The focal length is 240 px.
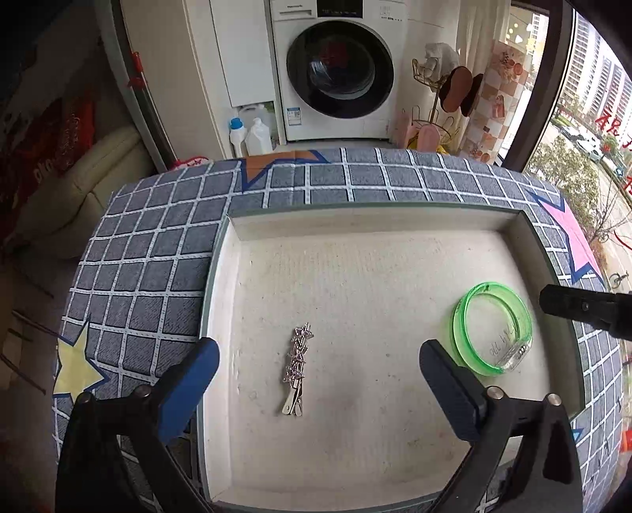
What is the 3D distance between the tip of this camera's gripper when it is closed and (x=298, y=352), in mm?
37

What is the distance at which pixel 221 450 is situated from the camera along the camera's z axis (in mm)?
115

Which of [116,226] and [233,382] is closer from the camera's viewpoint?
[233,382]

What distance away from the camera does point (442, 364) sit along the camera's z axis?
0.080 metres

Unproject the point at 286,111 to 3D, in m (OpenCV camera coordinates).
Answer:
(-0.164, -0.802, 1.045)

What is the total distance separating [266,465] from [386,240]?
0.198 meters

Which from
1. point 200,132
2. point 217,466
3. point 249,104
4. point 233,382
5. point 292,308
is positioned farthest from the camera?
point 249,104

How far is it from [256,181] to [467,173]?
0.261 meters

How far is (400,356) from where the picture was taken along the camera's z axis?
152 millimetres

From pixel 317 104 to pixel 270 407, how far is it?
3.959 feet

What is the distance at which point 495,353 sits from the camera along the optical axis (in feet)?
0.476

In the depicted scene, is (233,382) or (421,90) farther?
(421,90)

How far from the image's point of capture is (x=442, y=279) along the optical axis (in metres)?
0.181

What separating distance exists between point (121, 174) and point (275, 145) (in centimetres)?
81.9

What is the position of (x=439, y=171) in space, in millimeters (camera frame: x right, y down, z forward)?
(147, -119, 254)

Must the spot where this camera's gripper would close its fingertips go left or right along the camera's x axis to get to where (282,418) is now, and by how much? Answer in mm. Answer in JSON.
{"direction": "left", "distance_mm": 23}

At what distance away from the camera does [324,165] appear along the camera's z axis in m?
0.257

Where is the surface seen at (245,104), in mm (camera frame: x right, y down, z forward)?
(-378, -850, 1006)

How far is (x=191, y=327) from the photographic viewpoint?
0.172 metres

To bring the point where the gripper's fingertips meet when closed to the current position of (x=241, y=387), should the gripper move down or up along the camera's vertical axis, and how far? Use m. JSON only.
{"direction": "down", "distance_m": 0.046}

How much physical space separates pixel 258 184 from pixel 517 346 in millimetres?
290

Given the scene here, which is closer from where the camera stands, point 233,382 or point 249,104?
point 233,382

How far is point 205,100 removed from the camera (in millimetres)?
697

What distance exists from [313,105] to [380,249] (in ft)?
3.590

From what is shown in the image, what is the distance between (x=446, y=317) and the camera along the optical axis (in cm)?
16.4

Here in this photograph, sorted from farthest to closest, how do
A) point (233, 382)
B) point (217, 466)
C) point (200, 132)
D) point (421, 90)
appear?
point (421, 90), point (200, 132), point (233, 382), point (217, 466)

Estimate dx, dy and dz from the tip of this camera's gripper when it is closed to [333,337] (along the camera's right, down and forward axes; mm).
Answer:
(10, 12, 32)
